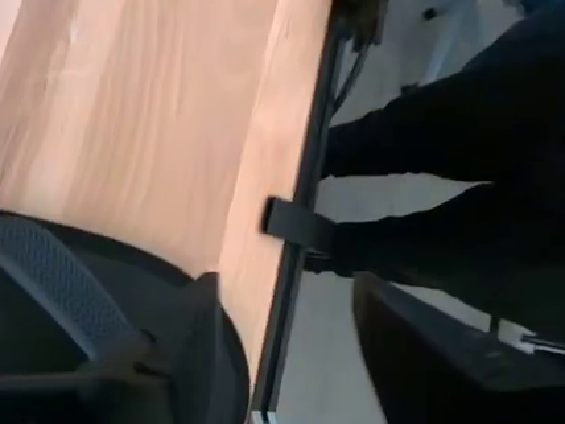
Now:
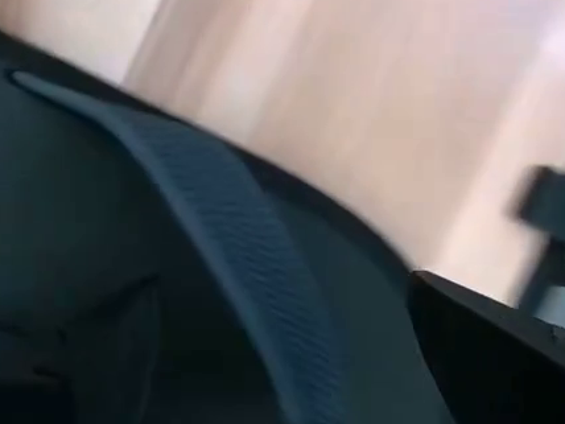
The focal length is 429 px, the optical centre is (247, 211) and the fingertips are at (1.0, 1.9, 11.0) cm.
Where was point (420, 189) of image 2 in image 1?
[192, 227]
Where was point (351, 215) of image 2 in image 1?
[146, 254]
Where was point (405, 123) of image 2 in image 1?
[172, 186]
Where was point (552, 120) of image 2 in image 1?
[270, 167]
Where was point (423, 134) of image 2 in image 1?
[185, 191]
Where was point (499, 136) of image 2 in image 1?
[238, 183]
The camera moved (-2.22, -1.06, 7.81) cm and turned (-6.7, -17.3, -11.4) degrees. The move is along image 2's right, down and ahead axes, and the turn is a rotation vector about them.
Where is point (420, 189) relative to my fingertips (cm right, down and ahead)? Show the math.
Match in image 1: (192, 227)
Lens distortion: small
With the camera's turn undone = (192, 227) rotated by (6.7, 17.3, 11.4) degrees = (325, 178)
Disparity in x = 325 - 420 = -95 px
Pixels from centre = 325 - 247 = 78 px
Depth = (focal length * move right - pixels from centre * move ahead) / disparity = (429 * (-2.22) - 78 * 7.81) / (-95) = (-952.38 - 609.18) / (-95) = -1561.56 / (-95) = 16.4 cm
Right of the camera = (x - centre x) * depth / focal length = (420 - 247) * 16.4 / 429 = 6.6 cm
Down from the camera = (y - centre y) * depth / focal length = (189 - 211) * 16.4 / 429 = -0.8 cm
From the fingertips = (right, down, depth) - fingertips = (6.6, -0.8, 16.4) - (1.0, 1.9, 11.0) = (5.6, -2.7, 5.4) cm
Between the fingers? no
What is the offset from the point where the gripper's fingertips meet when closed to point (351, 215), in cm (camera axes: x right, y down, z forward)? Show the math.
Match in image 1: (146, 254)
Lens distortion: small
With the camera's turn undone = (146, 254) rotated by (6.7, 17.3, 11.4) degrees = (275, 196)
Disparity in x = 275 - 351 = -76 px
Pixels from centre = 275 - 247 = 28 px
Depth = (focal length * move right - pixels from centre * move ahead) / disparity = (429 * (-2.22) - 28 * 7.81) / (-76) = (-952.38 - 218.68) / (-76) = -1171.06 / (-76) = 15.4 cm
Right of the camera = (x - centre x) * depth / focal length = (351 - 247) * 15.4 / 429 = 3.7 cm
Down from the camera = (y - centre y) * depth / focal length = (215 - 211) * 15.4 / 429 = 0.1 cm
From the fingertips = (right, down, depth) - fingertips = (3.7, 0.1, 15.4) - (1.0, 1.9, 11.0) = (2.7, -1.8, 4.4) cm
Between the fingers? no
